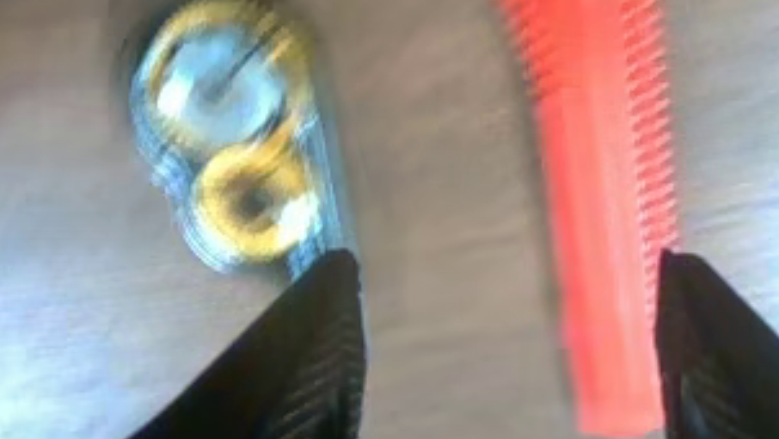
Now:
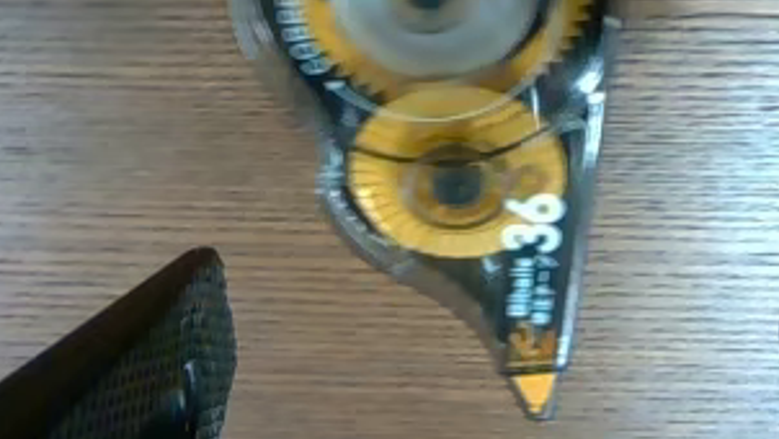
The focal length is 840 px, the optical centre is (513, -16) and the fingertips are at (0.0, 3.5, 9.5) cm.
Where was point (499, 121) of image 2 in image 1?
[266, 161]
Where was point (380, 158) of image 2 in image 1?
[210, 193]
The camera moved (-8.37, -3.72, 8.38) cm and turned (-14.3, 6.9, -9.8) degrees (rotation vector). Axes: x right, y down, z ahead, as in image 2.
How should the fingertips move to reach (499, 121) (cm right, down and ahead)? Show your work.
Same point in image 1: (266, 161)
Lens distortion: small
With the camera's turn undone = (266, 161) rotated by (14.3, -6.9, 9.8) degrees = (147, -102)
Disparity in x = 147 − 499 = -352 px
Pixels from centre = 147 − 513 = -366 px
Depth = (focal length × move right − pixels from centre × move ahead) ÷ disparity = (840 × (-8.37) − (-366) × 8.38) ÷ (-352) = (-7030.8 − (-3067.08)) ÷ (-352) = -3963.72 ÷ (-352) = 11.3 cm
Right of the camera = (x − centre x) × depth ÷ focal length = (499 − 513) × 11.3 ÷ 840 = -0.2 cm
Down from the camera = (y − centre y) × depth ÷ focal length = (121 − (-16)) × 11.3 ÷ 840 = 1.8 cm
From the fingertips = (right, down, depth) − fingertips = (-0.2, 1.8, 11.3) − (0.0, 3.5, 9.5) = (-0.2, -1.7, 1.8) cm
Would the fingertips close on that exact spot? no
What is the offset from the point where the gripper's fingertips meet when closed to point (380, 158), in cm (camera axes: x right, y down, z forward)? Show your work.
Same point in image 1: (210, 193)
Lens distortion: small
With the camera's turn undone = (210, 193) rotated by (14.3, -6.9, 9.8) degrees = (84, -79)
Disparity in x = 84 − 380 = -296 px
Pixels from centre = 84 − 513 = -429 px
Depth = (focal length × move right − pixels from centre × move ahead) ÷ disparity = (840 × (-8.37) − (-429) × 8.38) ÷ (-296) = (-7030.8 − (-3595.02)) ÷ (-296) = -3435.78 ÷ (-296) = 11.6 cm
Right of the camera = (x − centre x) × depth ÷ focal length = (380 − 513) × 11.6 ÷ 840 = -1.8 cm
Down from the camera = (y − centre y) × depth ÷ focal length = (158 − (-16)) × 11.6 ÷ 840 = 2.4 cm
From the fingertips = (right, down, depth) − fingertips = (-1.8, 2.4, 11.6) − (0.0, 3.5, 9.5) = (-1.8, -1.1, 2.1) cm
Would the fingertips close on that exact spot? no
